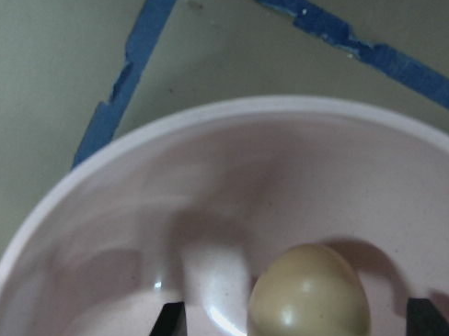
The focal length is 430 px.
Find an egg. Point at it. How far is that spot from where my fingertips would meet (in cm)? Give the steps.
Where the fingertips would meet: pixel (294, 318), depth ~ 16.0 cm
Egg: pixel (308, 307), depth ~ 13.4 cm
Forward = object depth - fingertip depth = 13.4 - 16.0 = -2.6 cm
Right of the fingertips ~ 0.3 cm
Down from the fingertips ~ -1.3 cm
Total distance = sqrt(forward**2 + right**2 + down**2) = sqrt((-2.6)**2 + 0.3**2 + (-1.3)**2) = 2.9 cm
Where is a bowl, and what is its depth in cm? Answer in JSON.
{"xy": [181, 210], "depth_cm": 15.4}
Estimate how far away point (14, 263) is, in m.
0.161
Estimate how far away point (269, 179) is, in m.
0.155
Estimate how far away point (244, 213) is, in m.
0.158
